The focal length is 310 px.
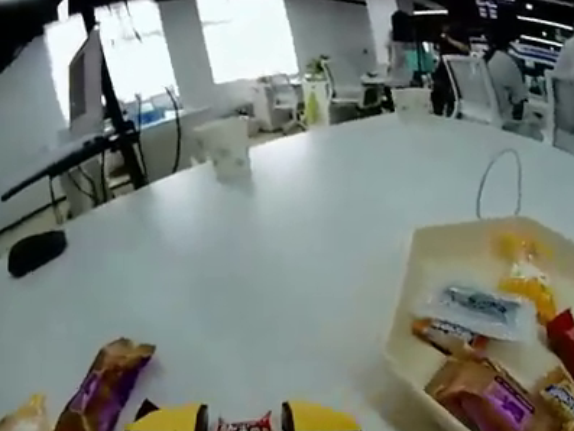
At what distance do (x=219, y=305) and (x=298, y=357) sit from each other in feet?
0.24

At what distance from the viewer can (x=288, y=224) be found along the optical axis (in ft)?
0.97

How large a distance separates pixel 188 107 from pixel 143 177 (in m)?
4.06

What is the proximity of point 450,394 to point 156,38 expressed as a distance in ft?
16.26

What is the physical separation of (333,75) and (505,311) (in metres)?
3.66

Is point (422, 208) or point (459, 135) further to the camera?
point (459, 135)

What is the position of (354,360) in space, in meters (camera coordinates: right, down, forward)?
(0.039, 0.077, 0.150)

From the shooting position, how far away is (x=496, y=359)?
0.12 meters

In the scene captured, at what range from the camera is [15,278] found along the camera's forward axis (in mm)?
276

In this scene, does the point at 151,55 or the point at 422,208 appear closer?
the point at 422,208

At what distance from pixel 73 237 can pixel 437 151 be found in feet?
1.93

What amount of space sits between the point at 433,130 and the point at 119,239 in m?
0.65

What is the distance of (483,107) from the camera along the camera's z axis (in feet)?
4.88

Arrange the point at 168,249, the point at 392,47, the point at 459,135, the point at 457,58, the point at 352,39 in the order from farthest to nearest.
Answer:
1. the point at 352,39
2. the point at 392,47
3. the point at 457,58
4. the point at 459,135
5. the point at 168,249

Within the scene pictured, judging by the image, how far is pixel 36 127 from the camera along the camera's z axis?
2.93 meters

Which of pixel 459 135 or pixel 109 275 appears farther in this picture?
pixel 459 135

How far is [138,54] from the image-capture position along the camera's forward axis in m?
3.65

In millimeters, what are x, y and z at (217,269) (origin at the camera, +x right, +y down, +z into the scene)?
(-56, 44, 242)

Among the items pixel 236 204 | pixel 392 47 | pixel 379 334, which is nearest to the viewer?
pixel 379 334

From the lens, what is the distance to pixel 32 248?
0.29 m

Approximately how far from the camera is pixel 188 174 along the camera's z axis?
1.671 feet

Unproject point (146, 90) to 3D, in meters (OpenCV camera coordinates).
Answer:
(-1.953, -1.909, 3.892)

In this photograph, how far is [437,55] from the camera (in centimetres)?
303.9
